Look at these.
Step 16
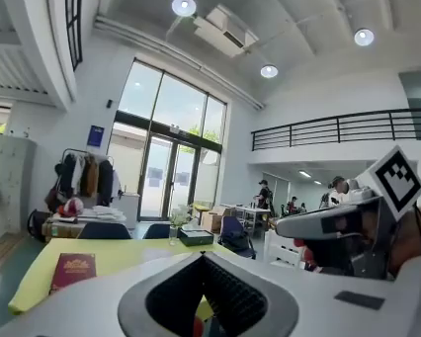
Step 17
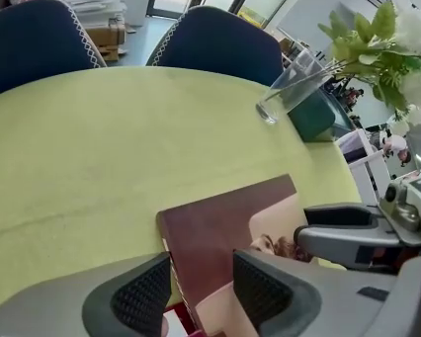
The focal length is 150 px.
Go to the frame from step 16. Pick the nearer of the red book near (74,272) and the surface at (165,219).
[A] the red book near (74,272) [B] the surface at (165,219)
[A]

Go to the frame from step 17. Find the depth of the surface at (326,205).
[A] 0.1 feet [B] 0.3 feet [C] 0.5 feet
[C]

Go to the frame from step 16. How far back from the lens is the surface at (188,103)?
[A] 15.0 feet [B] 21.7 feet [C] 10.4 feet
[A]

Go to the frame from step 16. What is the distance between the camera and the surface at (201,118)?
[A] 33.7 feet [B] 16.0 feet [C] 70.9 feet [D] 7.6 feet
[B]

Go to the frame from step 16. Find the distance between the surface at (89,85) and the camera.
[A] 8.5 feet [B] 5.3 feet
[A]

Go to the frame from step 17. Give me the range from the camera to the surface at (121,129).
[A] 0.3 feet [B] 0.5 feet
[B]

